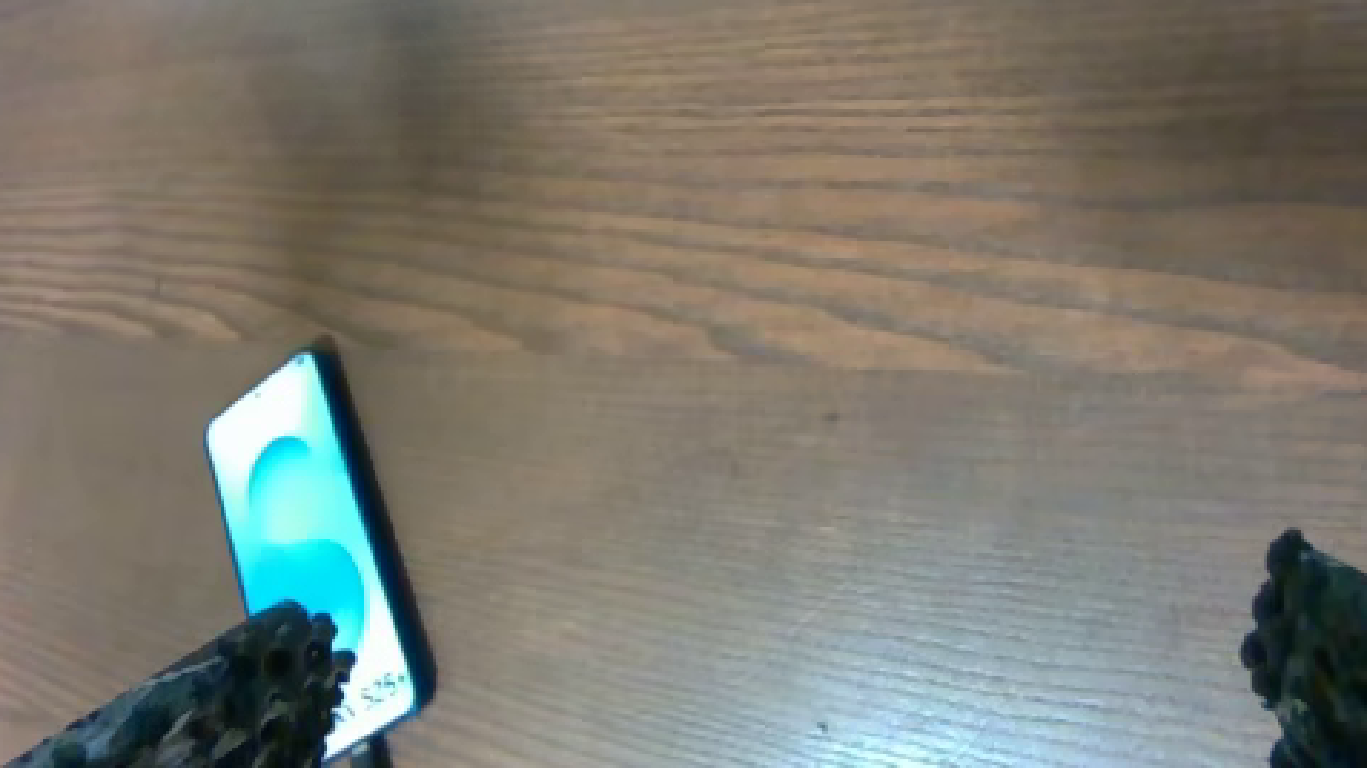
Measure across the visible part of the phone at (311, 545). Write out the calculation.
True size ≈ 15.3 cm
Endpoints: (260, 385), (372, 734)
Size in the image = √((372 − 260)² + (734 − 385)²) = 367 px
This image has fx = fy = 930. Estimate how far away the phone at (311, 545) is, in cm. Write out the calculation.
Depth = focal length × true size ÷ size in the image = 930 × 15.3 ÷ 367 = 38.8 cm
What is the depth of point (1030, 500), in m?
0.274
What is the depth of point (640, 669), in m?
0.313
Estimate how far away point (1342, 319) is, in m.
0.251
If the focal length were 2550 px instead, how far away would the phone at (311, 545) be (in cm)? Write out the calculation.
Depth = focal length × true size ÷ size in the image = 2550 × 15.3 ÷ 367 = 106.3 cm
